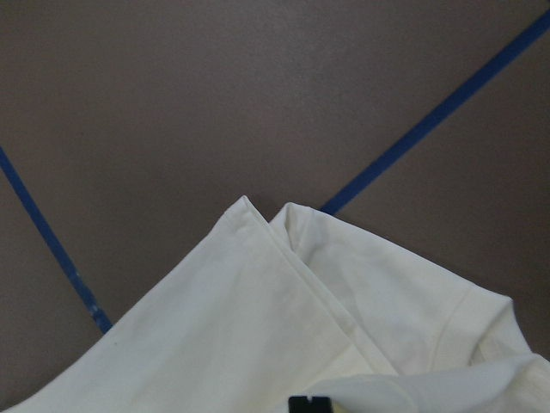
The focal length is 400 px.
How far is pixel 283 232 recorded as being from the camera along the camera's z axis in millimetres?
259

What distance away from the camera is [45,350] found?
29.5cm

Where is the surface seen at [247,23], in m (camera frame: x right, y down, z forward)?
(-0.021, -0.137, 0.299)

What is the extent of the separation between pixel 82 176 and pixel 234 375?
7.49 inches

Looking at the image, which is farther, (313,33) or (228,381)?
(313,33)

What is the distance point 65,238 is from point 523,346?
31.7cm

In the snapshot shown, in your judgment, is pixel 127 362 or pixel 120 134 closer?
pixel 127 362

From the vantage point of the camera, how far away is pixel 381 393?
161mm

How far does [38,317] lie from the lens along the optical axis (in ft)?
0.99

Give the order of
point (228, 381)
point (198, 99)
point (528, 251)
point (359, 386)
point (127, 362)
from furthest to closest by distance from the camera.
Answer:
point (198, 99)
point (127, 362)
point (228, 381)
point (528, 251)
point (359, 386)

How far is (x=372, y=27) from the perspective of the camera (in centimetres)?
27.7

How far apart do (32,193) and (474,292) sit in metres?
0.33

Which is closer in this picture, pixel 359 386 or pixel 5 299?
pixel 359 386

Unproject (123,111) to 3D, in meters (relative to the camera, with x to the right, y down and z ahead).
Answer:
(-0.120, -0.074, 0.312)

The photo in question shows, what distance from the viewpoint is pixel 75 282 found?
0.979 ft

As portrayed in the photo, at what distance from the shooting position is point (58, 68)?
1.091 feet

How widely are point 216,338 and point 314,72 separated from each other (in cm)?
19.4

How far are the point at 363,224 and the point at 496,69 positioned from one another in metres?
0.13

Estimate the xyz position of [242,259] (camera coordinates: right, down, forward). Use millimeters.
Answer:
(-22, 36, 264)

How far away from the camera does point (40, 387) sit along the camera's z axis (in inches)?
11.46

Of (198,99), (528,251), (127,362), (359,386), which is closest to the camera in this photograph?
(359,386)

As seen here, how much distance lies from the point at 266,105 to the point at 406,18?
0.369 feet

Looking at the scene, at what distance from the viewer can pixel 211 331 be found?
26.3 centimetres
